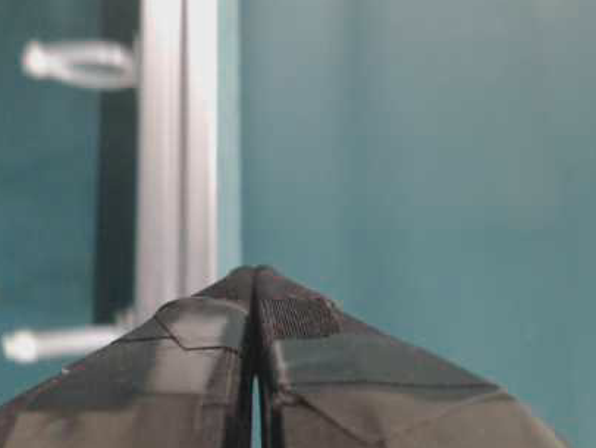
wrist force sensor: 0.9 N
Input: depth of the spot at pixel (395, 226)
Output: The depth is 401 millimetres.
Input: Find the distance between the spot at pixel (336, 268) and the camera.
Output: 394 millimetres or so.
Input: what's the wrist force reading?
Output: 0.9 N
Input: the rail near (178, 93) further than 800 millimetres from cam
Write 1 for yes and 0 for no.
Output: 0
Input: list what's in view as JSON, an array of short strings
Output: ["gripper fingers", "vertical metallic bar", "whitish loop-like piece", "whitish rod-like piece", "teal surface"]
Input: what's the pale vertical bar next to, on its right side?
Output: a plain teal surface
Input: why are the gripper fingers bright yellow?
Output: They aren't yellow, they're dark, blackish-grey.
